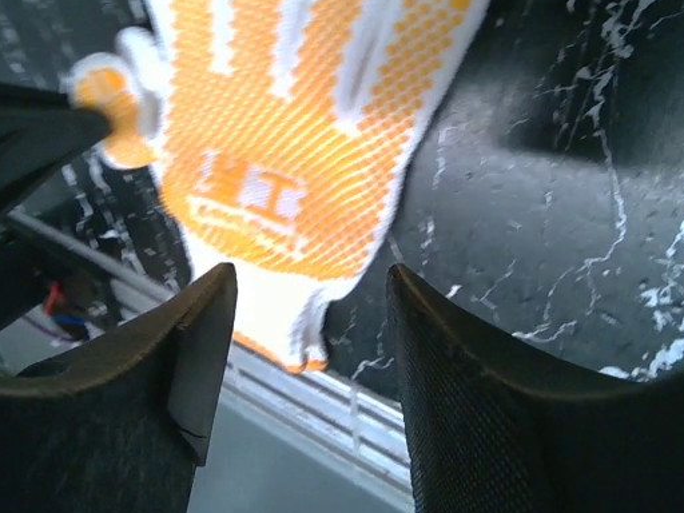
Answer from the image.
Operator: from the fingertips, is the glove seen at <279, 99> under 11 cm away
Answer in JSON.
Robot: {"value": true}
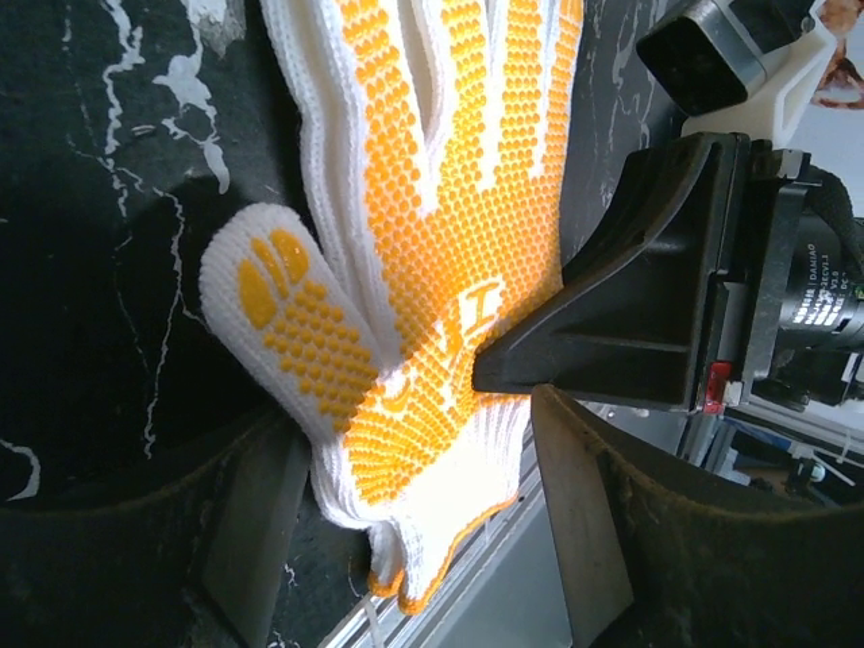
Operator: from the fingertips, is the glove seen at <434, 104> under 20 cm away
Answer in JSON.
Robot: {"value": true}
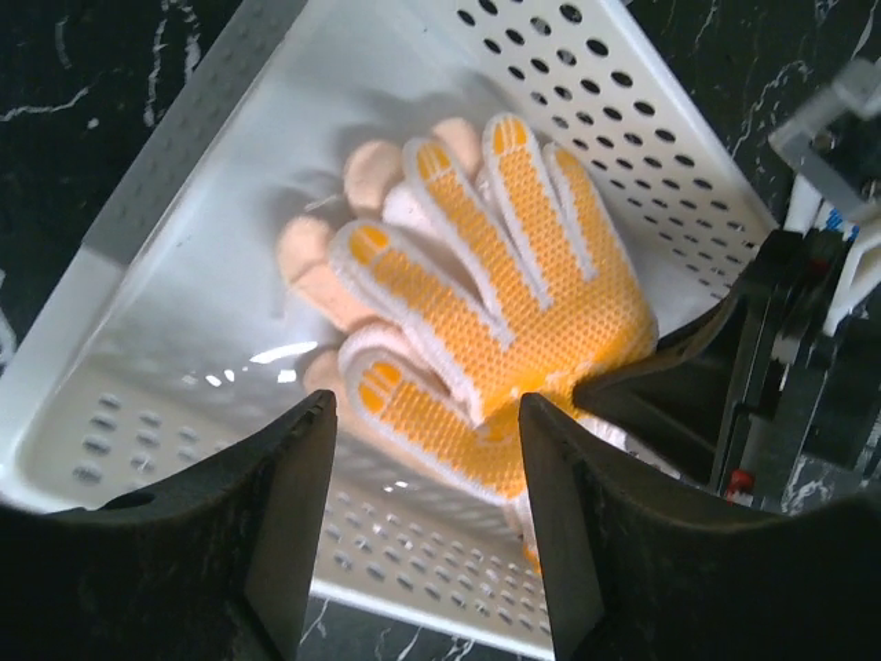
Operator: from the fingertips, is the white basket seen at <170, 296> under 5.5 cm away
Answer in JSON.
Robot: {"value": false}
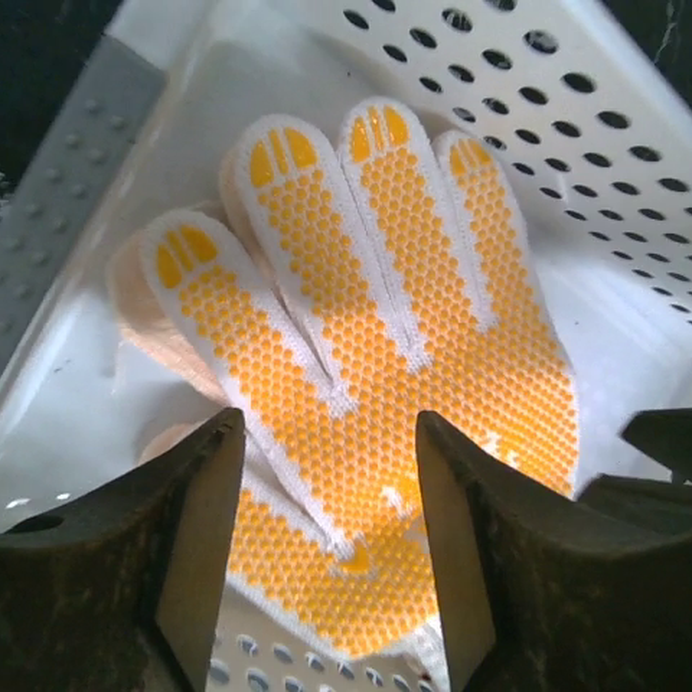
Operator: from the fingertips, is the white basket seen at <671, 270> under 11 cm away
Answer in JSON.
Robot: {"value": false}
